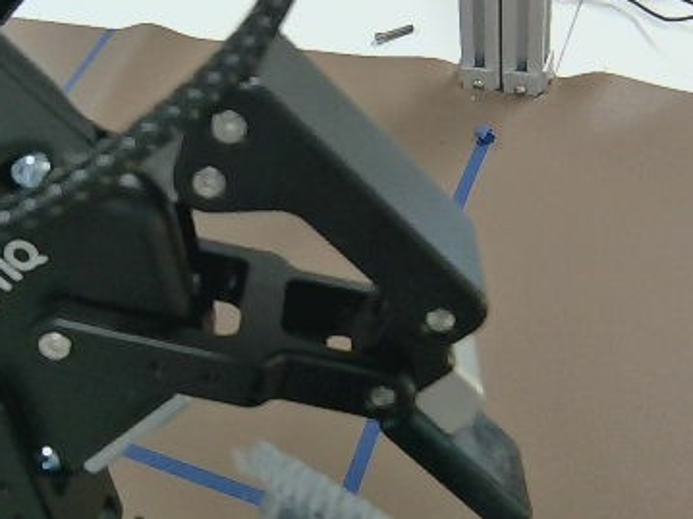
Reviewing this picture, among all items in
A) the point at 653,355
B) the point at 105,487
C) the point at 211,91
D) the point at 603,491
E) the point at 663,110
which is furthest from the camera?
the point at 663,110

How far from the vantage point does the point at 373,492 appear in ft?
1.771

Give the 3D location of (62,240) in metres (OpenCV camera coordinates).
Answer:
(-0.049, -0.003, 0.150)

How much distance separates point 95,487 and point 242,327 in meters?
0.065

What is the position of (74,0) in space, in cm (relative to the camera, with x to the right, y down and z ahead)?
(-34.7, -33.2, 110.6)

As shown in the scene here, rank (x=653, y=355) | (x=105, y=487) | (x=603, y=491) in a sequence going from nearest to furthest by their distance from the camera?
(x=105, y=487), (x=603, y=491), (x=653, y=355)

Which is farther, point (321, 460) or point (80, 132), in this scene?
point (321, 460)

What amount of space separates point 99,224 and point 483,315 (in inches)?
2.79

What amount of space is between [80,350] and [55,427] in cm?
2.3

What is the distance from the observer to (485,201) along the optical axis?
2.186ft

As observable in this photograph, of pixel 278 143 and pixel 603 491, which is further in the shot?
pixel 603 491

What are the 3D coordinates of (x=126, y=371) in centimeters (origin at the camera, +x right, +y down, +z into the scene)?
(-4.1, 2.1, 16.5)

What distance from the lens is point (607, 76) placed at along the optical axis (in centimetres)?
72.4

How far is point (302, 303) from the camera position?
0.185 m

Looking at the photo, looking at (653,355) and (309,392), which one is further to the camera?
(653,355)

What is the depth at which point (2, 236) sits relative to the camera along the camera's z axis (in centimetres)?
13.3

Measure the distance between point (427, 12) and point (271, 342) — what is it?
0.862m

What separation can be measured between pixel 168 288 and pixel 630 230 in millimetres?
523

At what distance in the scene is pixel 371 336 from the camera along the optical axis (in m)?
0.177

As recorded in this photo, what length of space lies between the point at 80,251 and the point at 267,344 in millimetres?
40

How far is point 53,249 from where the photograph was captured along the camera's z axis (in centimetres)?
15.1

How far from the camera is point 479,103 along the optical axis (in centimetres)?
72.7

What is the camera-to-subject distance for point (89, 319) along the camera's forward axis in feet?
0.518
